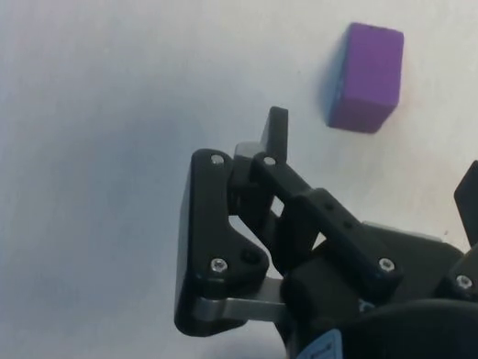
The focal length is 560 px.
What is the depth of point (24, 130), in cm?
33.1
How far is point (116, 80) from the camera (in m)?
0.315
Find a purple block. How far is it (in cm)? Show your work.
Pixel: (368, 87)
Opposite edges: (359, 131), (380, 28)
Apparent span = sqrt((380 - 359)^2 + (131 - 28)^2) = 105 px
True span ≈ 5.8 cm
Distance = focal length * true span / apparent span = 560 * 5.8 / 105 = 30.9 cm
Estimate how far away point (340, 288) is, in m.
0.140
